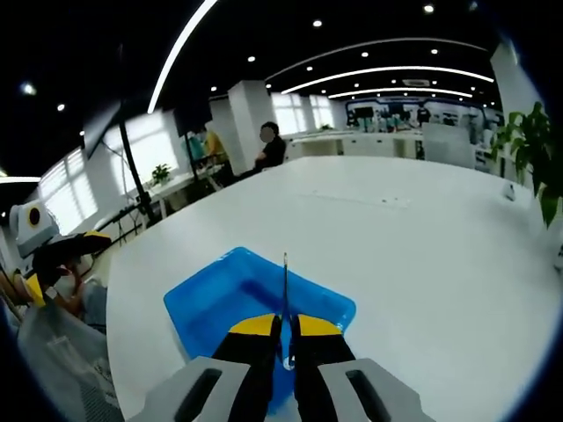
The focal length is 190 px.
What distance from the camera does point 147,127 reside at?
2.76 meters

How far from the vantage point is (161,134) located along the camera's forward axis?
302.7 centimetres

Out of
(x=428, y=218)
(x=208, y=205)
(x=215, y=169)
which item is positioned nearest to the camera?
(x=428, y=218)

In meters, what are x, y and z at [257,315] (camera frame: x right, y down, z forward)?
(-0.031, 0.104, 0.195)

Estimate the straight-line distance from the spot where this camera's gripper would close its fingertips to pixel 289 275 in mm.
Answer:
49

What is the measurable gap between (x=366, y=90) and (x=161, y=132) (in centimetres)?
571.0

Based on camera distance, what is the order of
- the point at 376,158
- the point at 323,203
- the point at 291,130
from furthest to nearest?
the point at 291,130, the point at 376,158, the point at 323,203

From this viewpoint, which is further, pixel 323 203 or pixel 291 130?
pixel 291 130

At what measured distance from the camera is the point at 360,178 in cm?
55.6

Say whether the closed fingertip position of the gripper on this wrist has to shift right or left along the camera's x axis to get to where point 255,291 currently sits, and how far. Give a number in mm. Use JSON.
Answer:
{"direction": "left", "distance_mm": 41}

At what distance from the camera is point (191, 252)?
357 millimetres

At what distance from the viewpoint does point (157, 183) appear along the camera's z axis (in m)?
2.47

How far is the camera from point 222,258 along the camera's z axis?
221 millimetres

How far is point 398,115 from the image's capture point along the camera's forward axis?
355.3 cm

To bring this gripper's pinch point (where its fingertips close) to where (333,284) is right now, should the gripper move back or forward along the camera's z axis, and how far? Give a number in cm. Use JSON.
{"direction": "forward", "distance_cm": 9.3}

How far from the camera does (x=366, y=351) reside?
0.430 feet

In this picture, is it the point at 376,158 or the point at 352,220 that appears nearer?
the point at 352,220

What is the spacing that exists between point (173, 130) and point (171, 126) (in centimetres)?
12.1

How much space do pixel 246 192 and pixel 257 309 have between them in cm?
52.5

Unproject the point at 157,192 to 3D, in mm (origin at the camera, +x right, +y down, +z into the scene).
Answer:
(-1449, -365, 1741)

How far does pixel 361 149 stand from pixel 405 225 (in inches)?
92.19

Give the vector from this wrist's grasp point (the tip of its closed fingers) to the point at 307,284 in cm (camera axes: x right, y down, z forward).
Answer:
(1.7, -0.9, 3.3)

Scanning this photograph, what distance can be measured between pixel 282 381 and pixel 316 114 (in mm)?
6433

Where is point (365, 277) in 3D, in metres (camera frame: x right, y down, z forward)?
(0.103, 0.067, 0.214)

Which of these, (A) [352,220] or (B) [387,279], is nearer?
(B) [387,279]

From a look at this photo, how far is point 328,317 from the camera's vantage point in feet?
0.48

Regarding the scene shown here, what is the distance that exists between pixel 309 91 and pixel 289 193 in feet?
19.97
